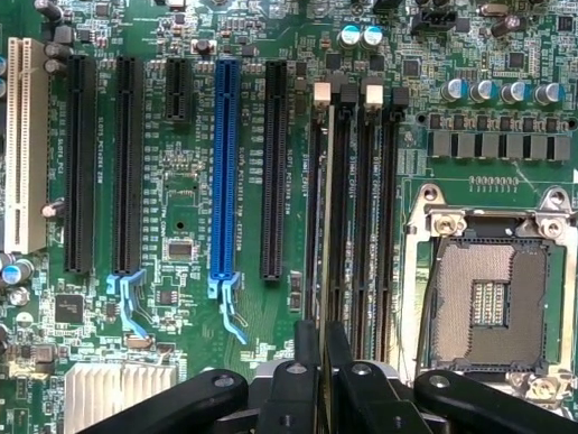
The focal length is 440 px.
Q: How wide does the CPU socket measure in centimeters? Just the number.
A: 5.2
Q: Can you tell how far the ram is from the camera in centimeters? Just the number.
A: 19.0
Q: Please estimate how far the ram near (x=320, y=231) lies from the CPU socket near (x=493, y=299). Give it in centimeters. Just the number.
A: 8.2
